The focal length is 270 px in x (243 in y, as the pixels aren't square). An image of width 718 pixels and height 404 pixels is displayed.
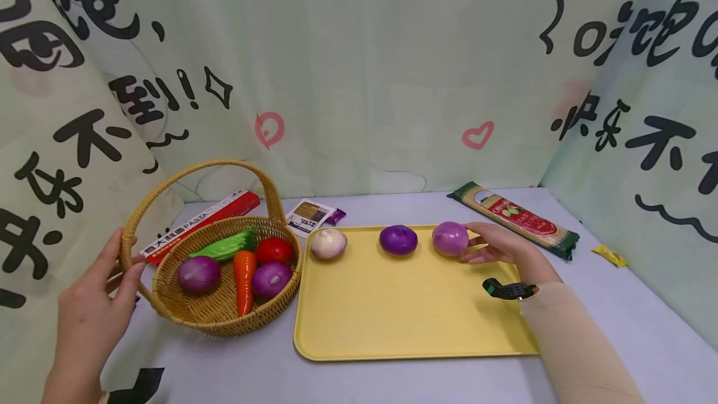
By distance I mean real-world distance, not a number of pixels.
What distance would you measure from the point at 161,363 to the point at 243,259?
207mm

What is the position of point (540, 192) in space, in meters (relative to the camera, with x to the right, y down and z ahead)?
(0.533, -0.029, 0.761)

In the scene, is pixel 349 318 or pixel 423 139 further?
pixel 423 139

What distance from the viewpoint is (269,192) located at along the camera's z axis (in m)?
0.51

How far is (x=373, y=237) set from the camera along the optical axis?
24.43 inches

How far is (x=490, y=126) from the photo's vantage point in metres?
0.64

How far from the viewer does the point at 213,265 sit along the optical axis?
51.3 cm

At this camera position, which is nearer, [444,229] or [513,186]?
[444,229]

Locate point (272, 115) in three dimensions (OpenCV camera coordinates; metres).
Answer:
(-0.172, -0.215, 0.615)

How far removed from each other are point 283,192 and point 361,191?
21.1 cm

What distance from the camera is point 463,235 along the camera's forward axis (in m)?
0.55

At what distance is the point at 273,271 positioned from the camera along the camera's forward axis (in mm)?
487

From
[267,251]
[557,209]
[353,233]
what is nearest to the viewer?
[267,251]

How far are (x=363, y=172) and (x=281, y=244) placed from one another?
0.29 meters

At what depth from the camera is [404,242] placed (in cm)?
55.7

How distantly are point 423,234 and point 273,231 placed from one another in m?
0.33

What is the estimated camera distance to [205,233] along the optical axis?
0.56 meters

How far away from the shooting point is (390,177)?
2.371 feet

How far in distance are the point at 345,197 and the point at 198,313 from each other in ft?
1.45

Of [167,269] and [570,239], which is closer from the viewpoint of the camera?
[167,269]

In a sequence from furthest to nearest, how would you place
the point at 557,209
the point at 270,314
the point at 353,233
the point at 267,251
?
the point at 557,209 > the point at 353,233 > the point at 267,251 > the point at 270,314

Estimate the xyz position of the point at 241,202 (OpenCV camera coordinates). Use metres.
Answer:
(-0.278, 0.001, 0.704)

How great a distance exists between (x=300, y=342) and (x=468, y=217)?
472mm
